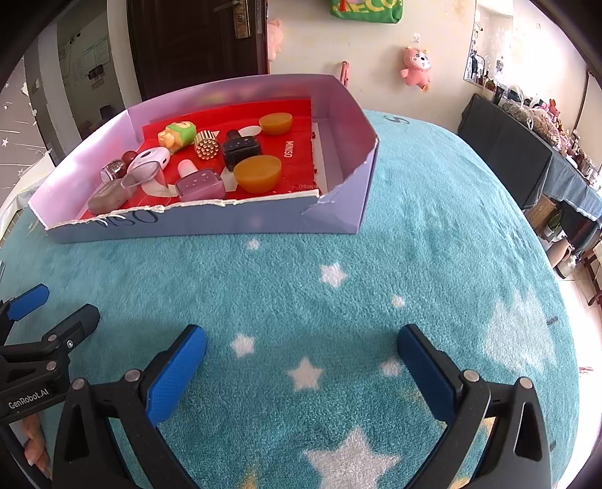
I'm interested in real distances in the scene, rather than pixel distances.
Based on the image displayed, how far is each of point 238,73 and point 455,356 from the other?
3.330 ft

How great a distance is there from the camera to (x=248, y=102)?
0.779 ft

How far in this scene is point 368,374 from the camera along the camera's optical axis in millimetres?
96

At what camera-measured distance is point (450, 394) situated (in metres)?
0.055

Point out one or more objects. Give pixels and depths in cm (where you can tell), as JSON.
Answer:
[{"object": "pink plush toy", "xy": [416, 68]}, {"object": "black bottle", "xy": [241, 149], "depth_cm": 17.3}, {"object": "cluttered side table", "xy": [527, 151]}, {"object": "teal star-patterned blanket", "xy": [414, 245], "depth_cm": 14.0}, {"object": "pink nail-polish bottle", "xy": [199, 184], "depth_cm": 14.7}, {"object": "yellow-green toy", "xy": [177, 135], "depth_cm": 20.2}]

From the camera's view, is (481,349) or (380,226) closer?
(481,349)

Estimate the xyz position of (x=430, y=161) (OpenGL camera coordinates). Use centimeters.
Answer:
(14.4, 11.2, -21.2)

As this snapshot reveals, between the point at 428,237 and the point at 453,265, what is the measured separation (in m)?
0.027

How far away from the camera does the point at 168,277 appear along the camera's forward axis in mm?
127

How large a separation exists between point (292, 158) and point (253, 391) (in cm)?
18.6

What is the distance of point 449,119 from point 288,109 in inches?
50.00

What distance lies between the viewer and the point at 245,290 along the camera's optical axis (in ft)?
0.401

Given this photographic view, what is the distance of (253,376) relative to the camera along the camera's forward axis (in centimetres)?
9.6

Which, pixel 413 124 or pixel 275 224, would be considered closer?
pixel 275 224

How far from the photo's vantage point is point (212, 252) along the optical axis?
0.451 feet

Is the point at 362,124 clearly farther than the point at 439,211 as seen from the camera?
No

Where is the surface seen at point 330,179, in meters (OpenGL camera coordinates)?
(0.024, 0.065, -0.177)

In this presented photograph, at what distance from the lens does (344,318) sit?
0.113m
